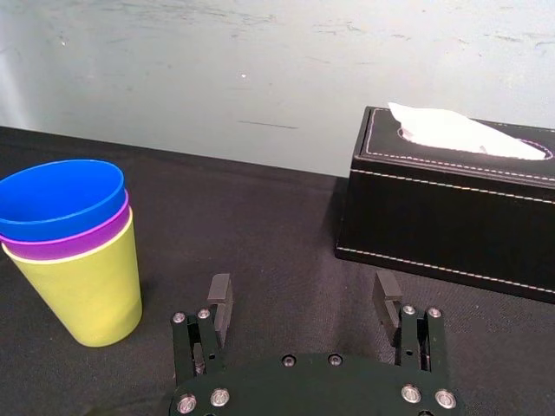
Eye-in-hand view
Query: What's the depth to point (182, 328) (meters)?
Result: About 0.154 meters.
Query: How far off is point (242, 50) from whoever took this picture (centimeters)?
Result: About 61.4 centimeters.
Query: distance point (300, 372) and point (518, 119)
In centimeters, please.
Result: About 61.2 centimeters.
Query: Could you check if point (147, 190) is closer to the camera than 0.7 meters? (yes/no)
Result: Yes.
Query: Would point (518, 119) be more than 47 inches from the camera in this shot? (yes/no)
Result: No.
